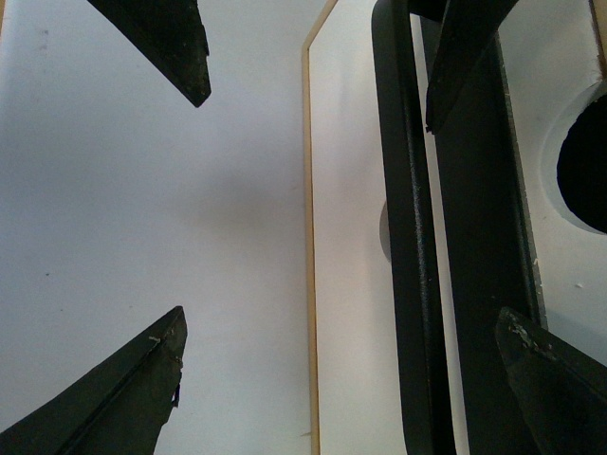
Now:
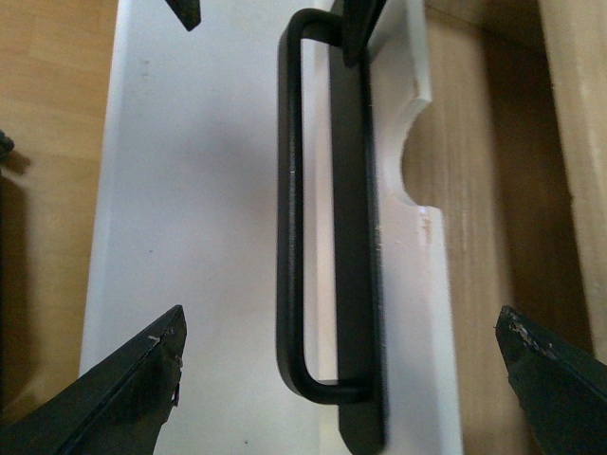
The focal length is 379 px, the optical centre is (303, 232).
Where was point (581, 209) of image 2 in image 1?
out of view
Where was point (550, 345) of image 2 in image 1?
on the gripper
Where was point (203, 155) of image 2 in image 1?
[123, 149]
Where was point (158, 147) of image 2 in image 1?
[61, 140]
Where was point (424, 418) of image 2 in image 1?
out of view
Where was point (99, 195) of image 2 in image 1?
out of view
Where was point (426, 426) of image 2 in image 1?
out of view
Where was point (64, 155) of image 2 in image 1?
hidden
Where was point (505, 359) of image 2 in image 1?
on the gripper
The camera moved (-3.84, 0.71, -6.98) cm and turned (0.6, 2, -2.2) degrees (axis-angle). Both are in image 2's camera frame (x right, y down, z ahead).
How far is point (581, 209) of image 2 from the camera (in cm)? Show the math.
Same point in image 1: out of view, so can't triangulate
Depth ≈ 15.1 cm
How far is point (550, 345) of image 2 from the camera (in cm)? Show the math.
Same point in image 1: it moves with the camera, so can't triangulate
Depth ≈ 8.2 cm
